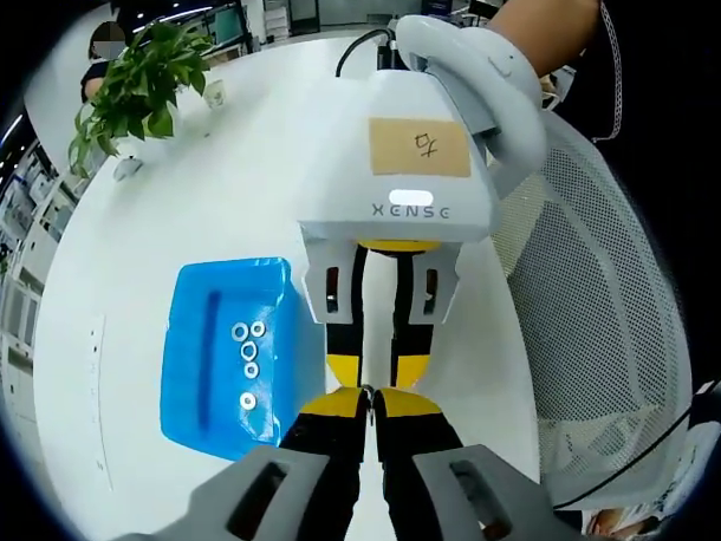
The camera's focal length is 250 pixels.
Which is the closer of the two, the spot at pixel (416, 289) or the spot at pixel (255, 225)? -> spot at pixel (416, 289)
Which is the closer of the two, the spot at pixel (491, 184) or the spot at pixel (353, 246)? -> spot at pixel (491, 184)
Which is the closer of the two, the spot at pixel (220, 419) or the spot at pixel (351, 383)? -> spot at pixel (351, 383)
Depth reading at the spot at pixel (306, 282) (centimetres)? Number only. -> 13.8
